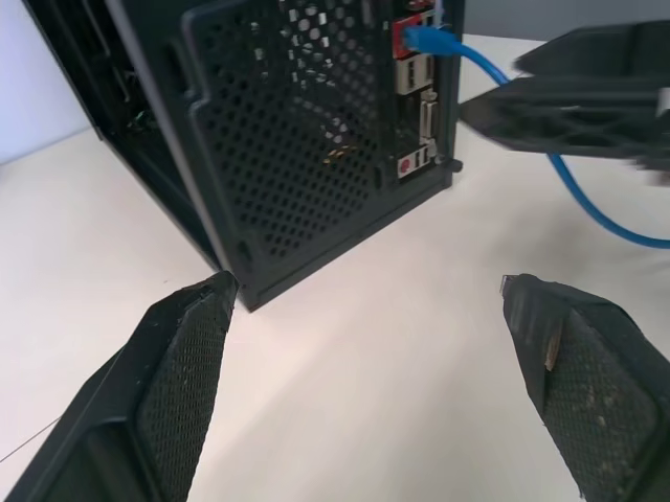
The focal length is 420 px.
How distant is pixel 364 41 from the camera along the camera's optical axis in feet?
0.72

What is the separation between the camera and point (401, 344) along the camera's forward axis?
0.751 ft

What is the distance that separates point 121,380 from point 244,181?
162 mm

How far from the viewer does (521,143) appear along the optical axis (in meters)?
0.17

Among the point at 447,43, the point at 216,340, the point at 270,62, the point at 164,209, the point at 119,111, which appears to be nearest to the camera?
the point at 216,340

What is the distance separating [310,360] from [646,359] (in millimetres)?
185

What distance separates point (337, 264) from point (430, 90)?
13.0 centimetres

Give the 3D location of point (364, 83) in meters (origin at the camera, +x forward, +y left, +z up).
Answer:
(0.232, -0.017, 0.096)

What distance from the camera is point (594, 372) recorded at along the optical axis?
6.7 centimetres

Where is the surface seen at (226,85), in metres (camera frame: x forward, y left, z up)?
(0.184, 0.049, 0.076)

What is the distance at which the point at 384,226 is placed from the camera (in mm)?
305

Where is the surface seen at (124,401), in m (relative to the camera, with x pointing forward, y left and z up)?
(0.058, 0.030, -0.021)

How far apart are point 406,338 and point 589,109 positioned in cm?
14.1

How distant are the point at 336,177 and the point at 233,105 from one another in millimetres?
81

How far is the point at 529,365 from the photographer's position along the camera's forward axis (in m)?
0.09

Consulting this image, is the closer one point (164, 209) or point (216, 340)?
point (216, 340)

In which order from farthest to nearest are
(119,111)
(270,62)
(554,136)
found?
(119,111), (270,62), (554,136)

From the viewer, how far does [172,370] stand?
2.61 inches

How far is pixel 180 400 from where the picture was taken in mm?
69

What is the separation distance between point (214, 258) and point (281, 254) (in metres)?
0.06

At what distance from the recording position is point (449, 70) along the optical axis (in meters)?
0.27

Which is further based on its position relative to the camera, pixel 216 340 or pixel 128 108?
pixel 128 108

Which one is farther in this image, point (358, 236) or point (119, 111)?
point (119, 111)
